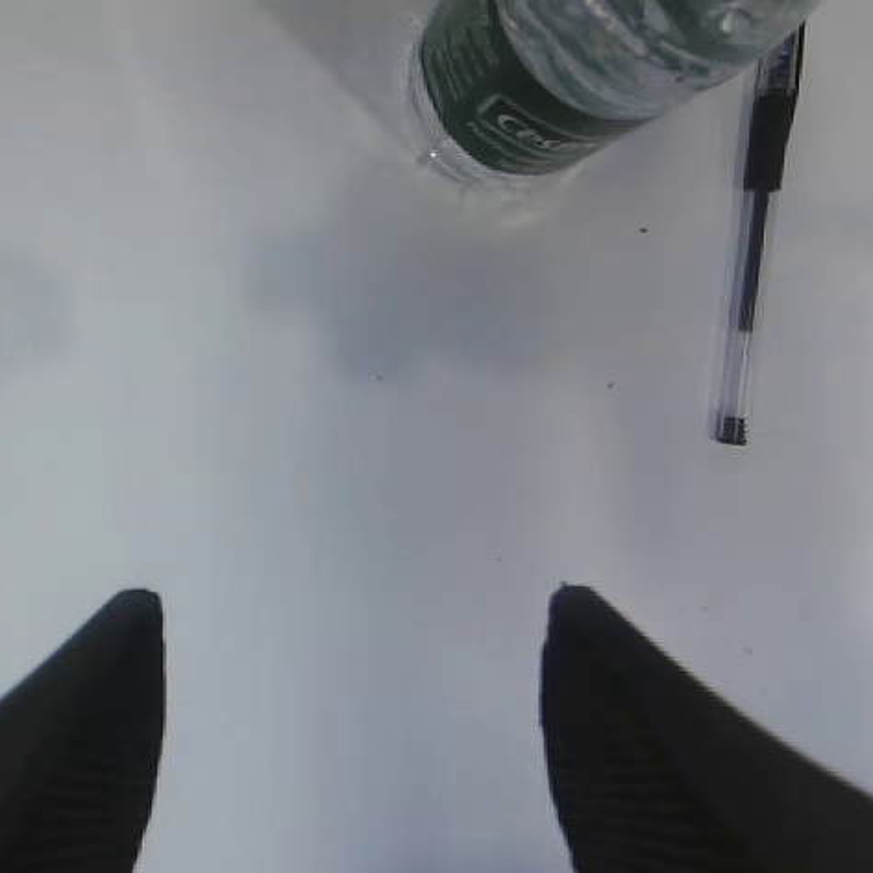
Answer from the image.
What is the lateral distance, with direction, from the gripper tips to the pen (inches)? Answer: Right by 5.5 inches
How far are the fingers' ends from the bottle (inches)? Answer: 5.6 inches
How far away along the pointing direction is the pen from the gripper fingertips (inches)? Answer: 8.5 inches
